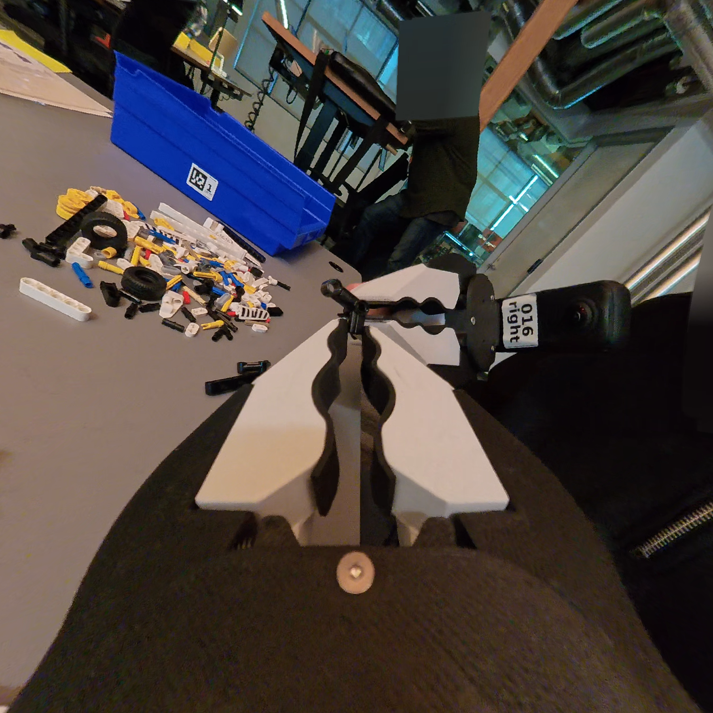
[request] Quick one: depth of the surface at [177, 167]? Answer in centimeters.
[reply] 44.8
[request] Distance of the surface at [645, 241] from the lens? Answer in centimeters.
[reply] 260.6
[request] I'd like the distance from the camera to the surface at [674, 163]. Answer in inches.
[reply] 93.6
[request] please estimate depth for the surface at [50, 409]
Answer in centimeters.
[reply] 16.5
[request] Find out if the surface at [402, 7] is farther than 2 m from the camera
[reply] yes
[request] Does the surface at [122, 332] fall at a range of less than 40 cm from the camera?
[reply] yes
